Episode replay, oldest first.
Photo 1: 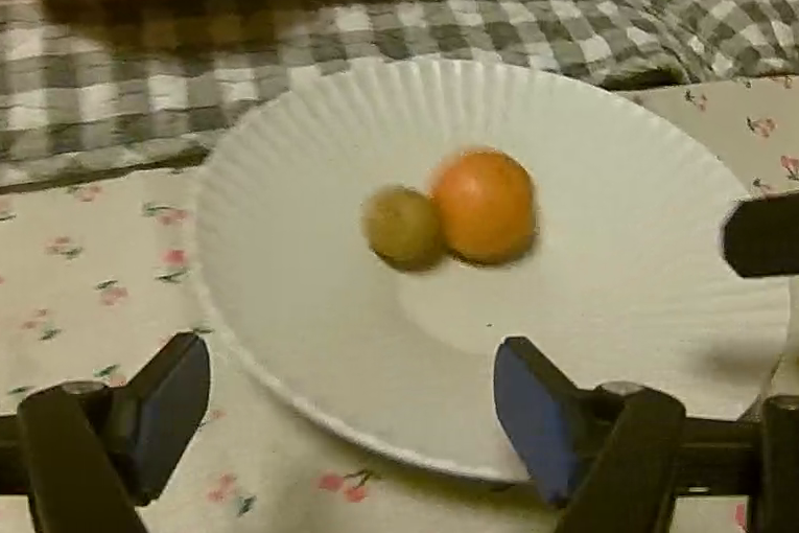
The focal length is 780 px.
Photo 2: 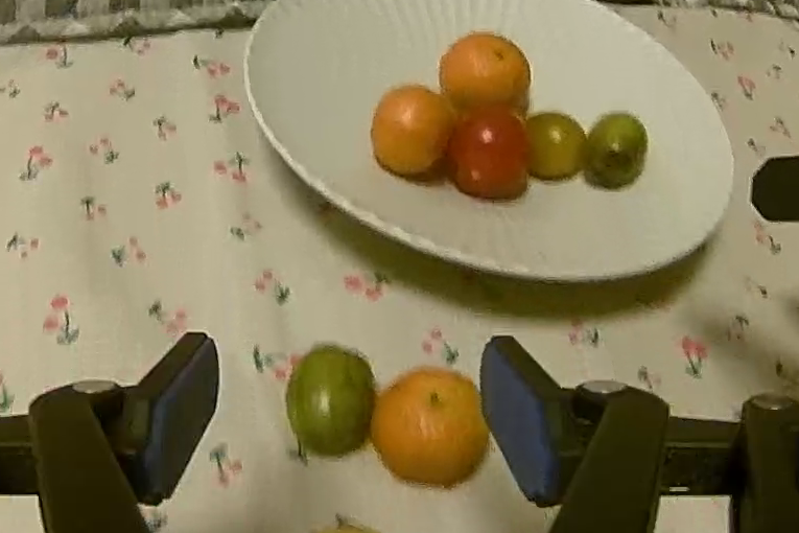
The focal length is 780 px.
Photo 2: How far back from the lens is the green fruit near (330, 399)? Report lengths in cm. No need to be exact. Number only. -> 22
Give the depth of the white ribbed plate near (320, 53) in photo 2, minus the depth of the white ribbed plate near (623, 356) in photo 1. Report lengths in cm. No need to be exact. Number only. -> 9
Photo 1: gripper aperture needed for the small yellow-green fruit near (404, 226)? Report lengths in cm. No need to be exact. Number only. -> 3
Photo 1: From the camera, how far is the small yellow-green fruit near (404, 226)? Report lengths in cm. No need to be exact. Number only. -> 28
